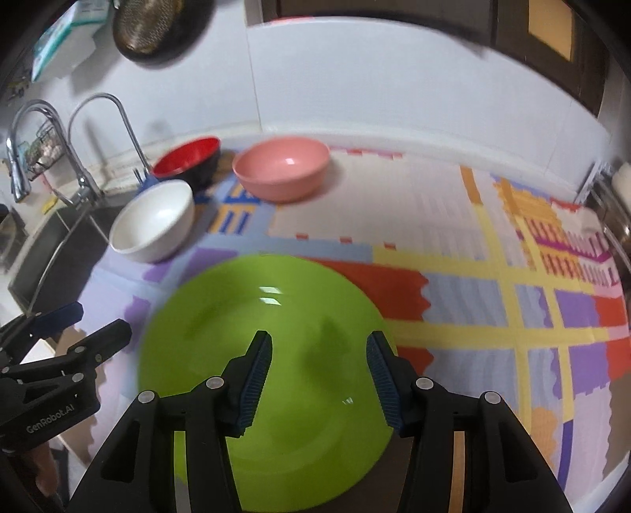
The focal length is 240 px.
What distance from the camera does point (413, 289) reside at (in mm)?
224

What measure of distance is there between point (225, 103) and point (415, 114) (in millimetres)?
320

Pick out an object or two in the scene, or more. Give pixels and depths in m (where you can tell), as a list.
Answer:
- pink bowl (282, 166): 0.327 m
- lime-green plate (275, 315): 0.205 m
- red-and-black bowl (185, 154): 0.336 m
- white bowl (154, 220): 0.281 m
- dark pan (157, 28)

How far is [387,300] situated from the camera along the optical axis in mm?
219

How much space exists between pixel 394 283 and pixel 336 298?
0.223 ft

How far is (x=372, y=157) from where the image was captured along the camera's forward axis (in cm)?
34.8

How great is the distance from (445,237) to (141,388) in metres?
0.352

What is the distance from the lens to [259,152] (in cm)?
31.3

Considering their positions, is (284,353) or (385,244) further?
(385,244)

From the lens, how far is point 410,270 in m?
0.237

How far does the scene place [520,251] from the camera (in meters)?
0.247

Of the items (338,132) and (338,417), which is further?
(338,132)

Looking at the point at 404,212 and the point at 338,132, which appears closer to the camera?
the point at 404,212

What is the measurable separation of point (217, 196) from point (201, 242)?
0.296 feet

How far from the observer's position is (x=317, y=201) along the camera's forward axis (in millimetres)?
301

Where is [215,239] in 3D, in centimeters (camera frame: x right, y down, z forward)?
(-12.6, -3.8, 27.4)

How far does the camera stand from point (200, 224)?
0.291 m

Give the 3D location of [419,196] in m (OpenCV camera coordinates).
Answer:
(0.138, -0.103, 0.303)
